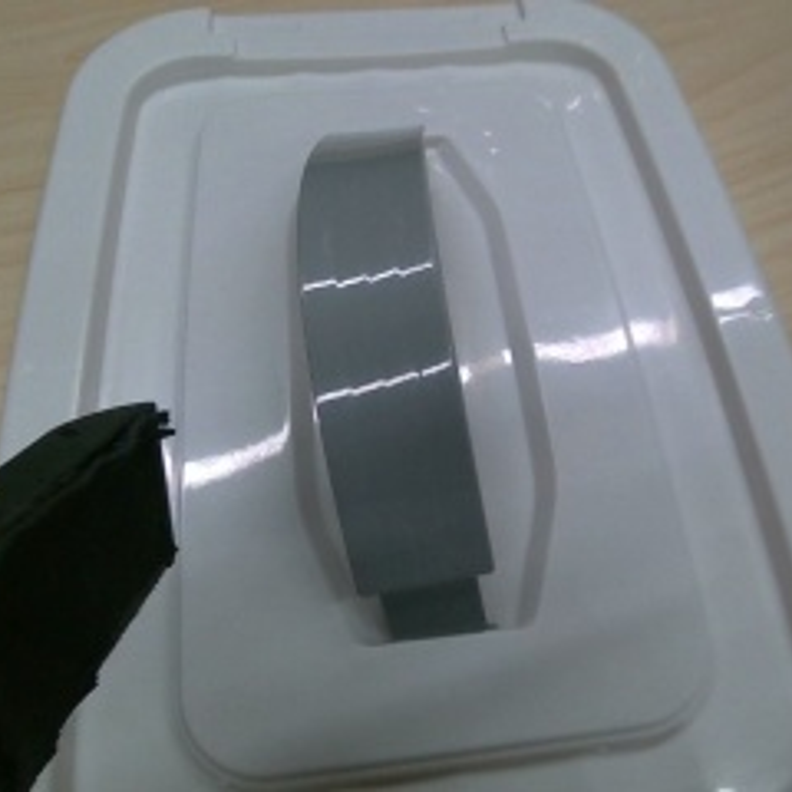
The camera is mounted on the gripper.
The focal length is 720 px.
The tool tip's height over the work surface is 4 cm.
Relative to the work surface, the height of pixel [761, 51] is 0 cm.
